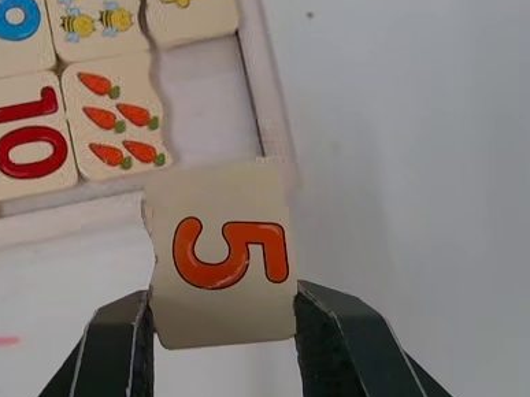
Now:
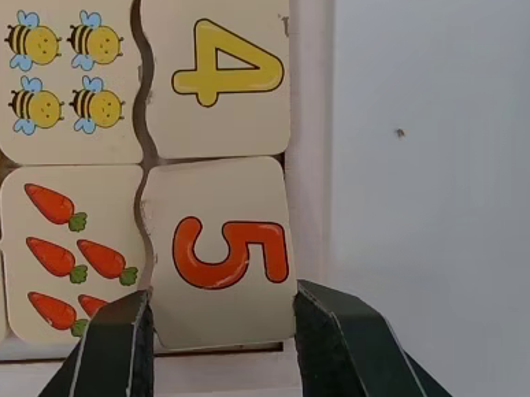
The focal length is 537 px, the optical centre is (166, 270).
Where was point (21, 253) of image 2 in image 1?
[80, 119]
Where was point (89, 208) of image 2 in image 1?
[121, 83]
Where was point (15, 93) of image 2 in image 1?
[63, 18]
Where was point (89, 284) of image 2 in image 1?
[128, 132]
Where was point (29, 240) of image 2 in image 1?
[84, 109]
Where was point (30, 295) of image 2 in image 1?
[90, 145]
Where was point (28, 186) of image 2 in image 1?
[79, 74]
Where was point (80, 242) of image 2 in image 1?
[118, 105]
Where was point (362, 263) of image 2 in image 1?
[303, 95]
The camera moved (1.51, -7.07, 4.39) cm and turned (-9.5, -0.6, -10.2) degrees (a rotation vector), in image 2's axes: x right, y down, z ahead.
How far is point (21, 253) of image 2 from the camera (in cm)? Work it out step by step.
Match in image 1: (80, 119)
Lens distortion: small
Corrected for the turn = (80, 119) rotated by (9.5, 0.6, 10.2) degrees = (118, 4)
Parallax in y = 4 − 253 = -249 px
Pixels from centre = 4 − 270 = -266 px
Depth = (focal length × move down − pixels from centre × move ahead) ÷ parallax = (537 × (-7.07) − (-266) × 4.39) ÷ (-249) = (-3796.59 − (-1167.74)) ÷ (-249) = -2628.85 ÷ (-249) = 10.6 cm
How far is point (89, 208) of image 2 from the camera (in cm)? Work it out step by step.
Match in image 1: (121, 83)
Lens distortion: small
Corrected for the turn = (121, 83) rotated by (9.5, 0.6, 10.2) degrees = (168, -28)
Parallax in y = -28 − 208 = -236 px
Pixels from centre = -28 − 270 = -298 px
Depth = (focal length × move down − pixels from centre × move ahead) ÷ parallax = (537 × (-7.07) − (-298) × 4.39) ÷ (-236) = (-3796.59 − (-1308.22)) ÷ (-236) = -2488.37 ÷ (-236) = 10.5 cm
